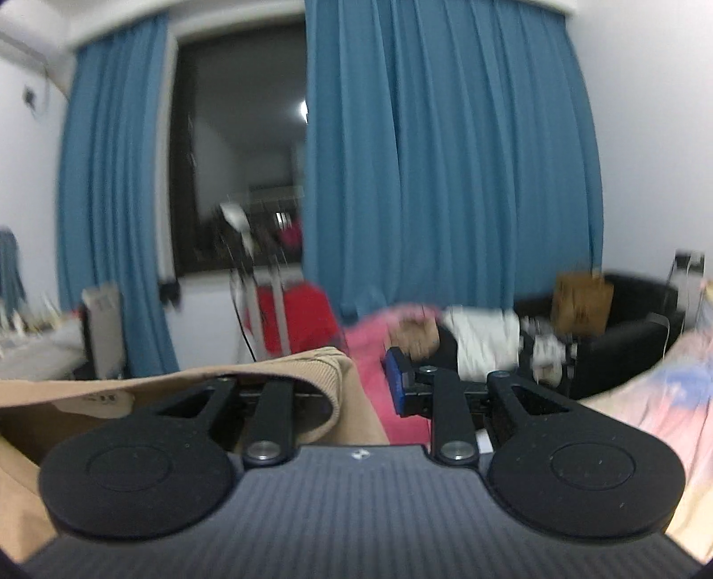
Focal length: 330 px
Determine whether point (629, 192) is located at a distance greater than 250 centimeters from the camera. no
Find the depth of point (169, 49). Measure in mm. ~1320 millimeters
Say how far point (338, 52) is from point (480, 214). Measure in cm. ~106.5 centimeters
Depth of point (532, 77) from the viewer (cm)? ~144.1 centimeters
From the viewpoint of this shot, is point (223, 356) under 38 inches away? no
